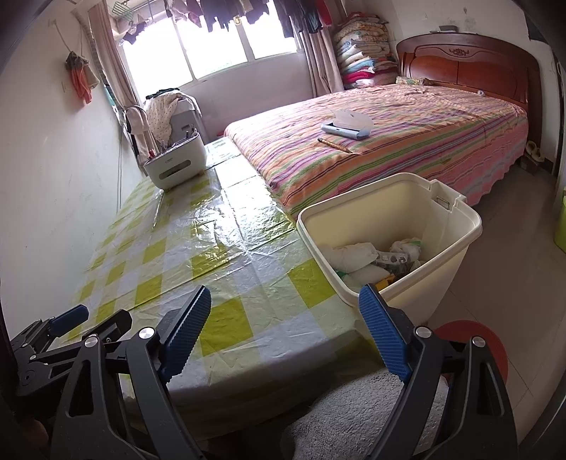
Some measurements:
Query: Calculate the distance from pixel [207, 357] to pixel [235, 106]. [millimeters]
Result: 2846mm
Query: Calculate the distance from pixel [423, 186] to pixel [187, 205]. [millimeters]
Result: 483mm
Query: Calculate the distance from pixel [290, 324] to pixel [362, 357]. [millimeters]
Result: 78mm
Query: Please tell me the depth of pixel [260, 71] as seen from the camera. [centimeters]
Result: 223.6cm
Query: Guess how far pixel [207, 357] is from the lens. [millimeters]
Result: 174mm
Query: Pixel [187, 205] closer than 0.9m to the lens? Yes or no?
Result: Yes
